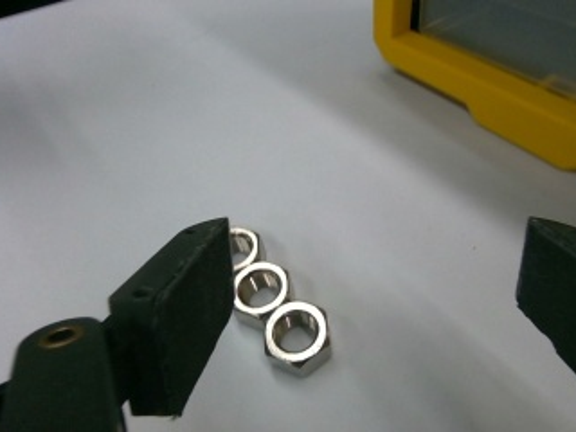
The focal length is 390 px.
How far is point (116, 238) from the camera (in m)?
0.167
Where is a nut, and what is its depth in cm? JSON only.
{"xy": [297, 314], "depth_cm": 13.2}
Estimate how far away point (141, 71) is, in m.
0.257
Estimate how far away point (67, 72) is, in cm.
26.0
